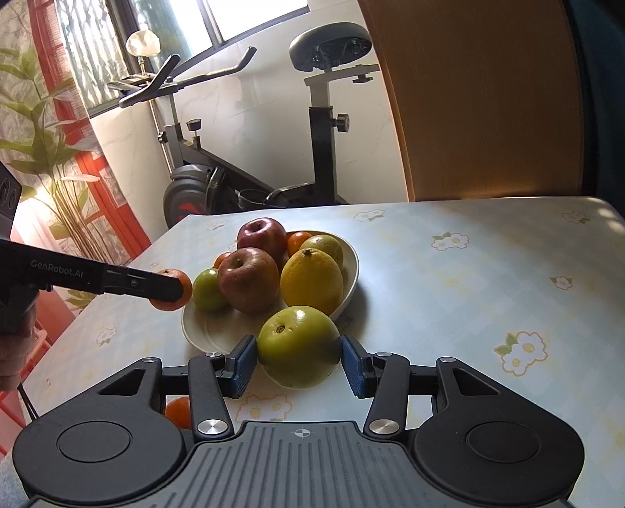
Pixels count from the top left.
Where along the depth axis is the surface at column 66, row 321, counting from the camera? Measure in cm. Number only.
66.8
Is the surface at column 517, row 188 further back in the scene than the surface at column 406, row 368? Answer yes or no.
yes
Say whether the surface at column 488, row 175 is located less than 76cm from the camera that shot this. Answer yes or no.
yes
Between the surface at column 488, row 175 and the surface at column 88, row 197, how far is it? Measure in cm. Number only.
102.1
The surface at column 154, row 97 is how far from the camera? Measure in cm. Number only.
75.1
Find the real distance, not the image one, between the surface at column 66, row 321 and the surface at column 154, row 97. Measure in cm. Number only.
76.6
